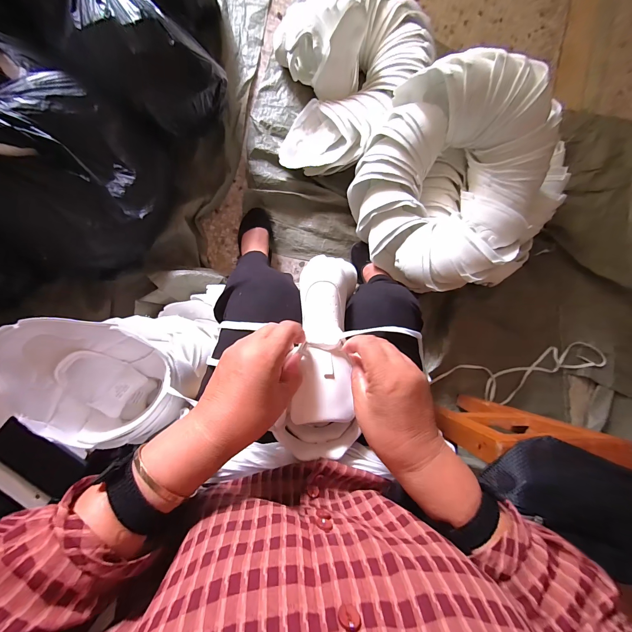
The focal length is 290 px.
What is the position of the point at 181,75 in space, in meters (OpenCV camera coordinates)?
(-0.287, -0.513, 0.628)

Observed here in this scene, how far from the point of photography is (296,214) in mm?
867

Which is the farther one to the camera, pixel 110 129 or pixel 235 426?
pixel 110 129

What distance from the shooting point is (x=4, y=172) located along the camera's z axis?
0.568 metres

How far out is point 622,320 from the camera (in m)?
1.005

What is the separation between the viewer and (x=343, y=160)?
0.804m

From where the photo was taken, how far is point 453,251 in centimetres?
67.7

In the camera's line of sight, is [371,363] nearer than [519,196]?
Yes

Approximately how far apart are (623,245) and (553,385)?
1.773ft

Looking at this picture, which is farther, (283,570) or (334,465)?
(334,465)

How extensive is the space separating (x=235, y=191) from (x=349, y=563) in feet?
2.931

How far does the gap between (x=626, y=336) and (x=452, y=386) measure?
2.255ft

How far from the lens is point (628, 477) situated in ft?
1.326

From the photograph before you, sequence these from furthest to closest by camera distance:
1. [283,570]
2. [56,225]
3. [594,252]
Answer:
1. [594,252]
2. [56,225]
3. [283,570]

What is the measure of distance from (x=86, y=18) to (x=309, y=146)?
1.681 ft

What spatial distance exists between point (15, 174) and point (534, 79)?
104.9cm

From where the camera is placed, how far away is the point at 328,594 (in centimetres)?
17.6

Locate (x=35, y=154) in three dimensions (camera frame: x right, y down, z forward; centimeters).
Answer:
(-53.8, -31.0, 56.5)

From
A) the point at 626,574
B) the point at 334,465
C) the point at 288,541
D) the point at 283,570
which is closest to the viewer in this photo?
the point at 283,570

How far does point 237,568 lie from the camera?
19.1 centimetres

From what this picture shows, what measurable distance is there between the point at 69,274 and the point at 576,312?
4.882 feet

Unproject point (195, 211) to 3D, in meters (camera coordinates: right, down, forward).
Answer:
(-0.330, -0.286, 0.806)

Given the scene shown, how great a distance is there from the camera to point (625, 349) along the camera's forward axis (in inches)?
39.98
